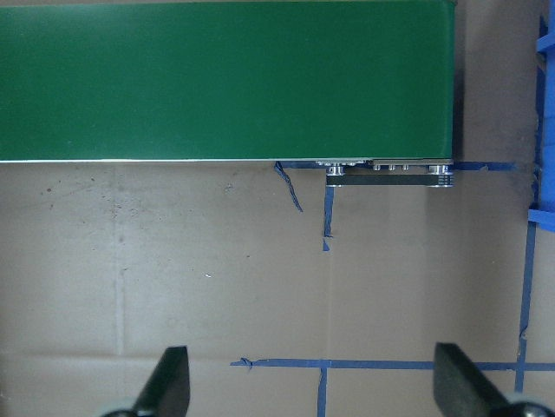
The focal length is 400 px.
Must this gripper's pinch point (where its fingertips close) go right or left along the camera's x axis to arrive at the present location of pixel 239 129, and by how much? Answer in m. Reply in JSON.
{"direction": "left", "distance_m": 0.051}

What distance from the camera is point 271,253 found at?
1.567 feet

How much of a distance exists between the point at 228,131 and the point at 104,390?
14.03 inches

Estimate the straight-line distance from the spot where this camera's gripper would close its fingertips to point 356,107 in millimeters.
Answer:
288

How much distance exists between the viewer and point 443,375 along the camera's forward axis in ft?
0.447

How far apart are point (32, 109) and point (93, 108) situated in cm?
6.1

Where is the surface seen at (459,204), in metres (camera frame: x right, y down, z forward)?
(0.209, -0.005, 0.469)

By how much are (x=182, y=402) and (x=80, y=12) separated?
39.4 cm

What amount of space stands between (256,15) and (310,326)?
34.6cm

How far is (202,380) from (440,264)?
319 millimetres

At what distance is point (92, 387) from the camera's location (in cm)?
49.6

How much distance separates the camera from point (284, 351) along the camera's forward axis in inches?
19.19

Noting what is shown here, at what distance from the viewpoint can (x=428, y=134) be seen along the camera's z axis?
0.394 meters

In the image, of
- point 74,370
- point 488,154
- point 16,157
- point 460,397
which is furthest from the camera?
point 74,370

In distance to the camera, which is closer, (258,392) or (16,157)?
(16,157)

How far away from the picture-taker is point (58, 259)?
48.2 cm

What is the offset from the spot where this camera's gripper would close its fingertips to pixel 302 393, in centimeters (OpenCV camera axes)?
(1.6, 16.8, 33.2)

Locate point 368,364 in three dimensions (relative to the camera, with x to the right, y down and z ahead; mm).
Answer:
(107, 188, 487)

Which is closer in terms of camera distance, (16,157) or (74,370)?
(16,157)

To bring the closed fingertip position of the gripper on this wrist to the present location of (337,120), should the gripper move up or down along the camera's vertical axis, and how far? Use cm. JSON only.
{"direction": "up", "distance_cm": 14.4}

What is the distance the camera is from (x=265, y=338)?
1.596ft

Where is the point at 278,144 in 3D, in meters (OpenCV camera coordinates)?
(-0.001, -0.063, 0.397)

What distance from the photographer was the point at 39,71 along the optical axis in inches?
15.54

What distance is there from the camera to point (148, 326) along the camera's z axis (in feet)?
1.600

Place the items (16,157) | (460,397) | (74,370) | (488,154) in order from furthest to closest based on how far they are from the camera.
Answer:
(74,370)
(488,154)
(16,157)
(460,397)

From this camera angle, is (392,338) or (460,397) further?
(392,338)

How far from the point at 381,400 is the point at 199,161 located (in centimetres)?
36.0
